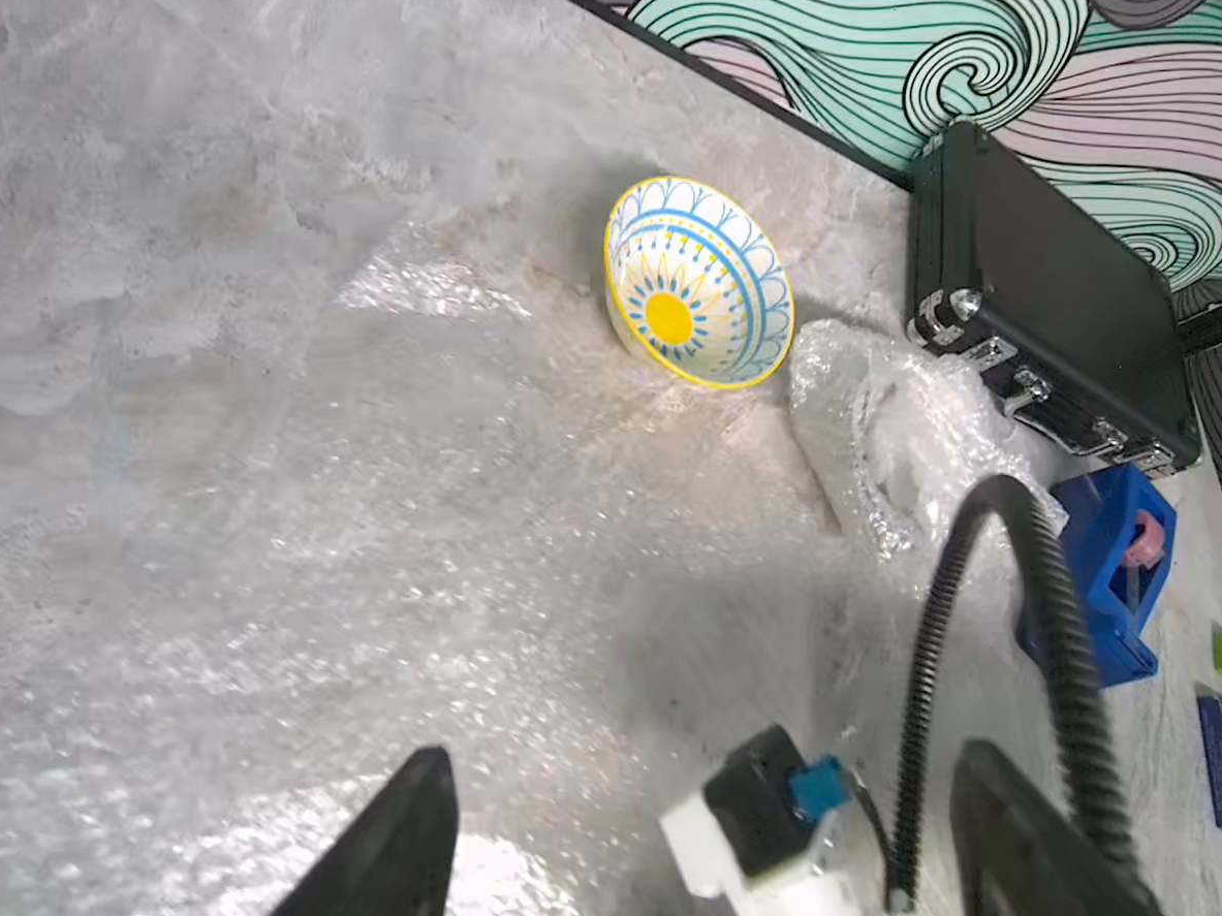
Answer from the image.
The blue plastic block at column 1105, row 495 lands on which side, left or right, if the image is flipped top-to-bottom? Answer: Right.
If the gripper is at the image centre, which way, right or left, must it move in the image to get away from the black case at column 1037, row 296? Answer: Left.
